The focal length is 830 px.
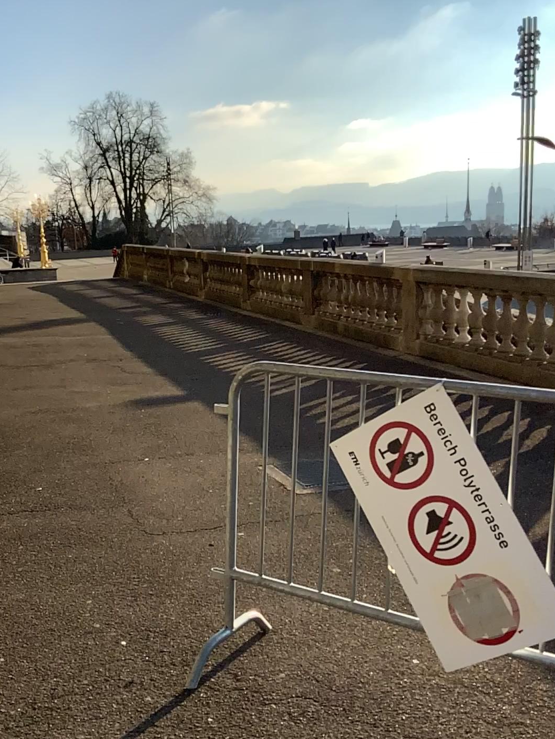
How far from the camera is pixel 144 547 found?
4.13m

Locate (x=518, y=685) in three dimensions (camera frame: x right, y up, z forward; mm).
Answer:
(837, -1101, 2893)

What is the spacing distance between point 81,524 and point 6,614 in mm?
1060

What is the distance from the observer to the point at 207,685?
2.88 meters

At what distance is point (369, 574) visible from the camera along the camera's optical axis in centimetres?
385

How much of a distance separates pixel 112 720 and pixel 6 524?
199 cm

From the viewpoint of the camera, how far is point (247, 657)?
308 centimetres

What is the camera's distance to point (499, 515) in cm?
250

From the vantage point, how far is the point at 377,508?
2669mm

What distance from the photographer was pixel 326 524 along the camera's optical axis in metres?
4.35

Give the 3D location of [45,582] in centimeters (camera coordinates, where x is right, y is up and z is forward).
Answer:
(-105, -97, 370)

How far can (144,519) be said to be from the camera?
177 inches

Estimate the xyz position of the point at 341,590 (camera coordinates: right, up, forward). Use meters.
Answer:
(0.29, -0.99, 3.69)

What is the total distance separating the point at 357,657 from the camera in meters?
3.11
